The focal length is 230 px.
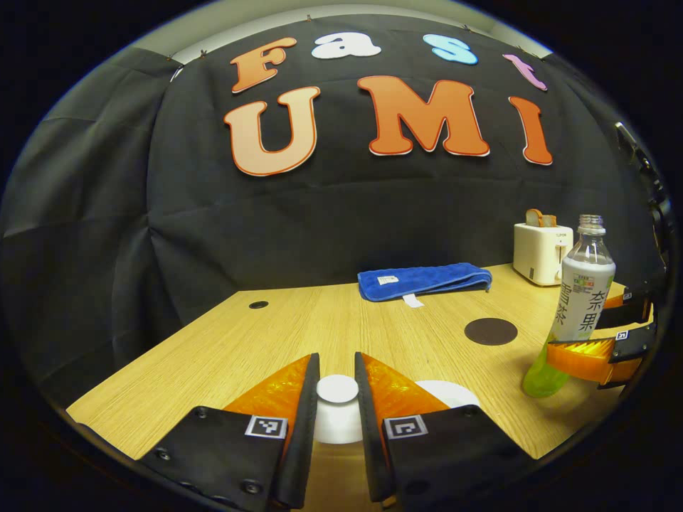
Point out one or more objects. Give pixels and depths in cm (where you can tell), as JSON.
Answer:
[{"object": "teacup lid", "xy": [338, 409], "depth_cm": 8.9}, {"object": "bottle", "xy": [579, 299]}]

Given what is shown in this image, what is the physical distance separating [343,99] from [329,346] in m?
0.705

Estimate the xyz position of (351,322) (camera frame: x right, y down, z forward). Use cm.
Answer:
(2.0, 15.3, 44.3)

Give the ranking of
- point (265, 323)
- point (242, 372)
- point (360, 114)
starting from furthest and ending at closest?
1. point (360, 114)
2. point (265, 323)
3. point (242, 372)

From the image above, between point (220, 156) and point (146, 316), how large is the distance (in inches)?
24.20

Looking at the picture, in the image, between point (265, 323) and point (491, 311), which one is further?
point (265, 323)

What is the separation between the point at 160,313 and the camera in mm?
554

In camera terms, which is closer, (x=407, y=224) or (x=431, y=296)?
(x=431, y=296)

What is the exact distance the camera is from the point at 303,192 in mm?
608

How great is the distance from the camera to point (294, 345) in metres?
0.368

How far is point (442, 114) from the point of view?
1.549 ft

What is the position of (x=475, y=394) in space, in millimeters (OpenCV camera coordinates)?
(158, 180, 182)

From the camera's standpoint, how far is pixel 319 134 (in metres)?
0.554

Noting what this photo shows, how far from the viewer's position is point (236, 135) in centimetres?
56.0

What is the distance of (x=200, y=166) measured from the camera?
579 mm

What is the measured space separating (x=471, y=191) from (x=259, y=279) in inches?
27.88

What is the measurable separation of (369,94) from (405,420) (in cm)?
73.9

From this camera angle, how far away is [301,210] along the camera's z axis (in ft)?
2.043
